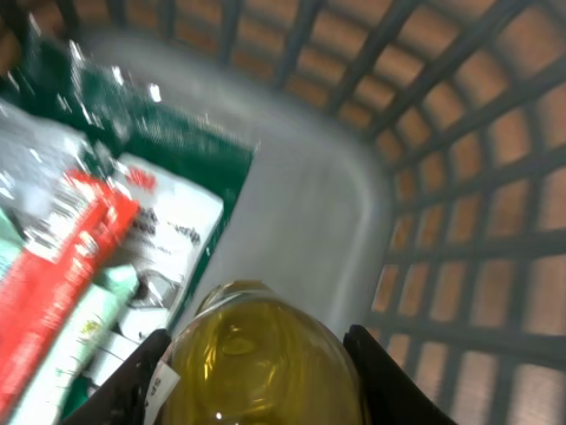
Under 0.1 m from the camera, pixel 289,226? No
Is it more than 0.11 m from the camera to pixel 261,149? Yes
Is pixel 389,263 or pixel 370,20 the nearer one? Pixel 370,20
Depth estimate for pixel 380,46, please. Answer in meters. 0.181 m
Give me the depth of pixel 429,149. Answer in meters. 0.205 m
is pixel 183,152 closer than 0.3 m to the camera Yes
